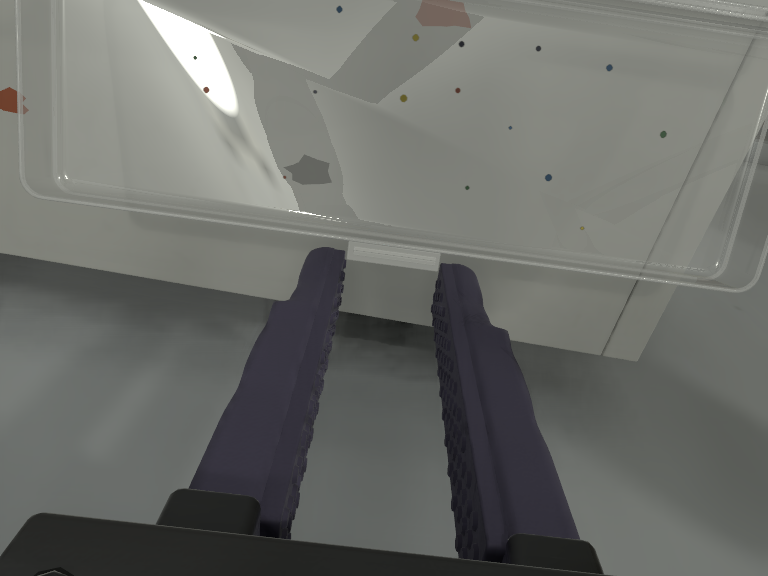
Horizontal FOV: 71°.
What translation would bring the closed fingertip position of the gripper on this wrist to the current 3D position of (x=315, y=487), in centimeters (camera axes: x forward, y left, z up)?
(4.0, 2.8, -8.0)

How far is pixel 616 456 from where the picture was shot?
0.253 metres

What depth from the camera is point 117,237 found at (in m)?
0.231

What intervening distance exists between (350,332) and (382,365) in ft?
0.102

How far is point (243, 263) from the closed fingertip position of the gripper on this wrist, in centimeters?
9.3

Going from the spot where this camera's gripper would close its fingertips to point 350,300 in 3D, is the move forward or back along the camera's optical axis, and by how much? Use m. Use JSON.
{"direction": "forward", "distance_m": 0.074}

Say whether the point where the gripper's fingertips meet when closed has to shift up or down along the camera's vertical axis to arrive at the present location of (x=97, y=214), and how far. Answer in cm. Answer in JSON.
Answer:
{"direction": "up", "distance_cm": 2.9}

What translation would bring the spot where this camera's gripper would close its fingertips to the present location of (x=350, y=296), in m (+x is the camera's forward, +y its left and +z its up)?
(0.073, 0.017, -0.006)

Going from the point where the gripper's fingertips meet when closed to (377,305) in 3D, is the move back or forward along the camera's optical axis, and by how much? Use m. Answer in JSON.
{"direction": "forward", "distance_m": 0.075}

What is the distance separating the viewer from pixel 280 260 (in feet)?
0.767

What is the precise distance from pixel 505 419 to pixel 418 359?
0.629ft

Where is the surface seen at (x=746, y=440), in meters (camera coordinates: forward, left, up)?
(0.281, -0.190, -0.080)

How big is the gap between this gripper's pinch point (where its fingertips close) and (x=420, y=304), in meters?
0.076

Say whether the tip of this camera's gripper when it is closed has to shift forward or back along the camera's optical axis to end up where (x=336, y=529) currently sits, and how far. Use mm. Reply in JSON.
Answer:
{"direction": "forward", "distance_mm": 27}

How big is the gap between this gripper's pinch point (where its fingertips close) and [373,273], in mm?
67

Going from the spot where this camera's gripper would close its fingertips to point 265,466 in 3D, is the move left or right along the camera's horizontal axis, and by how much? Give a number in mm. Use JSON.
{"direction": "left", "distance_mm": 20}

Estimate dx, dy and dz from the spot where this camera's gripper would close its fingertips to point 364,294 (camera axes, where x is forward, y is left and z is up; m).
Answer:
(0.073, 0.011, -0.005)

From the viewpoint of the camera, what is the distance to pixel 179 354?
0.260m

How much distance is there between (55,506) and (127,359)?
79 mm

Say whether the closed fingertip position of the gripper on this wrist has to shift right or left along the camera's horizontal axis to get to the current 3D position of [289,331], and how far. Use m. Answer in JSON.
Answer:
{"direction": "left", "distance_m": 0.022}
